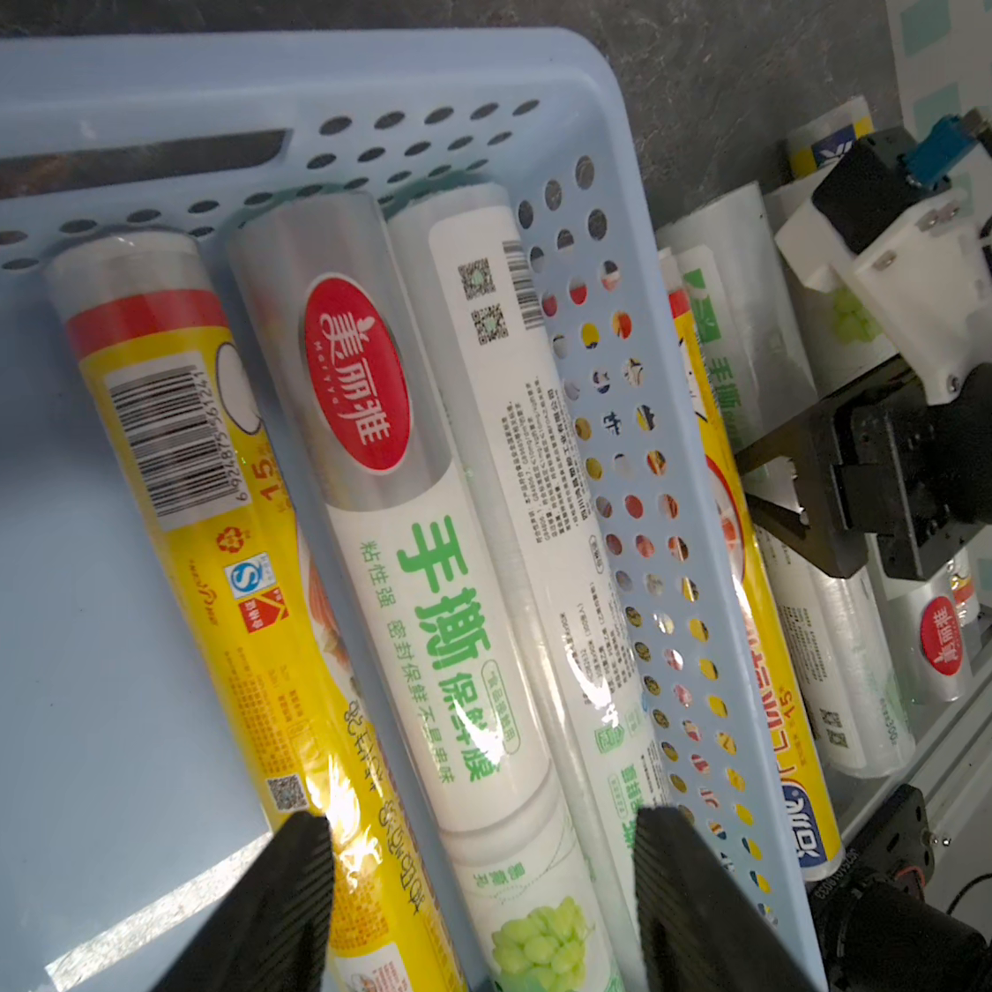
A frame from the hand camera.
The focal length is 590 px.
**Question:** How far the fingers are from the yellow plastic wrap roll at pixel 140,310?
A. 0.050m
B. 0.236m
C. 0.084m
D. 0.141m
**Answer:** D

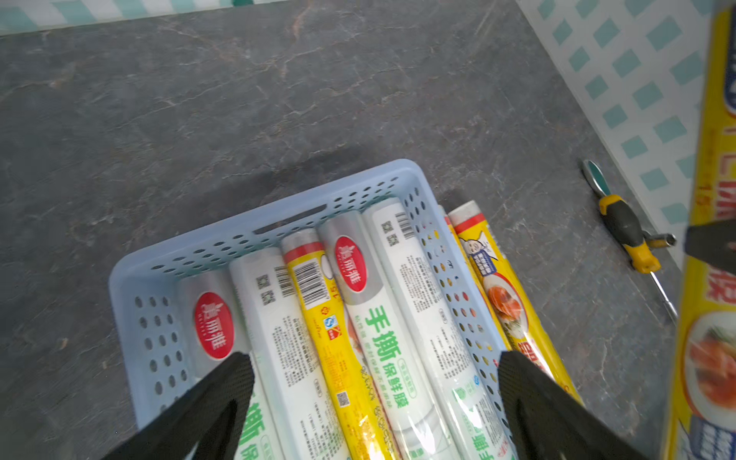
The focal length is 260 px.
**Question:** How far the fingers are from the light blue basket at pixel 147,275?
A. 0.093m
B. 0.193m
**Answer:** B

